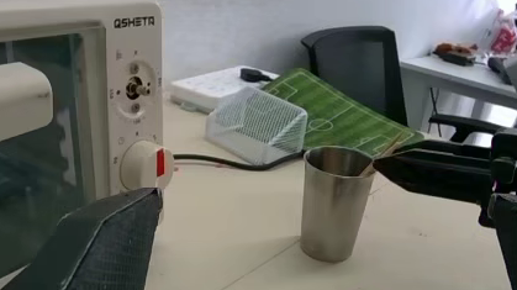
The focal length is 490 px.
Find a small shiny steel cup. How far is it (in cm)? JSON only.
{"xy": [336, 189], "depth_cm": 38.6}
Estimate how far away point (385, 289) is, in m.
0.40
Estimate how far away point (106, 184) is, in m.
0.31
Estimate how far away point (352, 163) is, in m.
0.43
